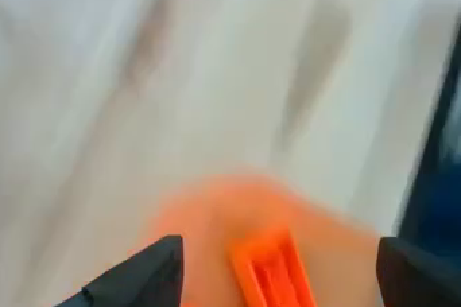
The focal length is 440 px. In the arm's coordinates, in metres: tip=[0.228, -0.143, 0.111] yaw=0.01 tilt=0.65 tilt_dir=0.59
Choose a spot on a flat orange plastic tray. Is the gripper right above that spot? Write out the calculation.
Flat orange plastic tray: at (259, 288)
Where the gripper would land: (131, 219)
Gap right in the picture ≈ 0.062 m
Gap up in the picture ≈ -0.039 m
Picture right, in the arm's axes = (cos(yaw), sin(yaw)) = (cos(0.01), sin(0.01)) = (1.000, 0.010)
Picture up, in the arm's axes = (-sin(yaw), cos(yaw)) = (-0.010, 1.000)
Move = gap right * picture right + gap up * picture up = 0.062 * (1.000, 0.010) + (-0.039) * (-0.010, 1.000) = (0.062, -0.038) m
Target = tip + move = (0.228, -0.143) + (0.062, -0.038) = (0.290, -0.181) m
Length of the move = sqrt(0.062^2 + (-0.038)^2) = 0.073 m
Lined up (within 0.02 m)? 0.073 >= 0.02, so no
